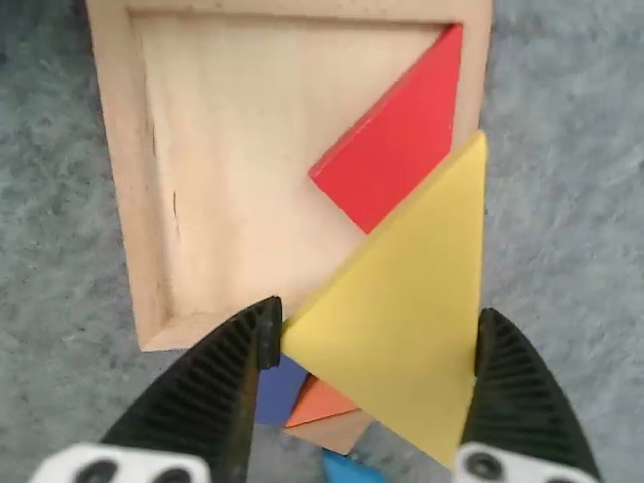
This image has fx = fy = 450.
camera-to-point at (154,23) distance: 136 millimetres
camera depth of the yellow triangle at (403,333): 112 millimetres
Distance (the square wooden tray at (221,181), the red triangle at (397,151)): 64 millimetres
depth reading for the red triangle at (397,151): 164 millimetres
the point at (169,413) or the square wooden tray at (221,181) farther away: the square wooden tray at (221,181)
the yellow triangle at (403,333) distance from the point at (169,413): 56 millimetres
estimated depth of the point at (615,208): 211 millimetres
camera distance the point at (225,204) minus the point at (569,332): -68 millimetres
